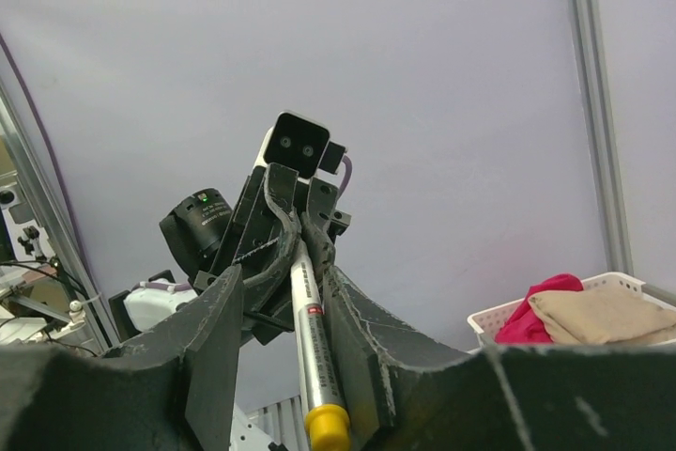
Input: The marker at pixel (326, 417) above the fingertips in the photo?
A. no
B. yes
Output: A. no
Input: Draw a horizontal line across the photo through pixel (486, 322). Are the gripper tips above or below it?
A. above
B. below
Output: A. above
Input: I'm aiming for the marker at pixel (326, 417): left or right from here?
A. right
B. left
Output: A. right
